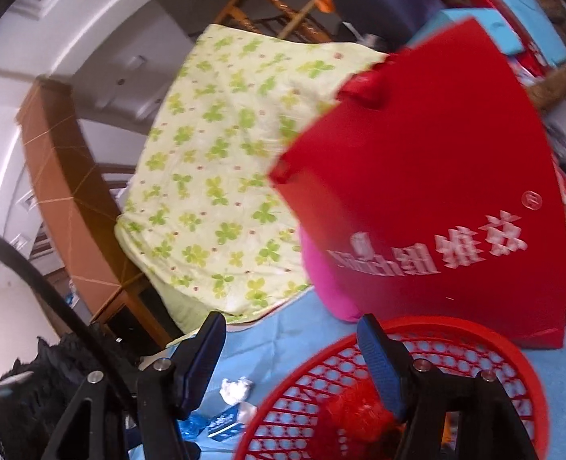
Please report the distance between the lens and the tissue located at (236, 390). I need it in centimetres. Somewhere near 43 centimetres.
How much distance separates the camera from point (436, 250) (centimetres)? Approximately 17 centimetres.
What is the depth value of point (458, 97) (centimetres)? I'd estimate 11 centimetres.
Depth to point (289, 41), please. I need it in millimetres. Somewhere near 715 millimetres.
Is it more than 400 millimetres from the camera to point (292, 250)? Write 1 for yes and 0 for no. 1
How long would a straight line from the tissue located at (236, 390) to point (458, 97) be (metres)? Around 0.57 metres, point to point.
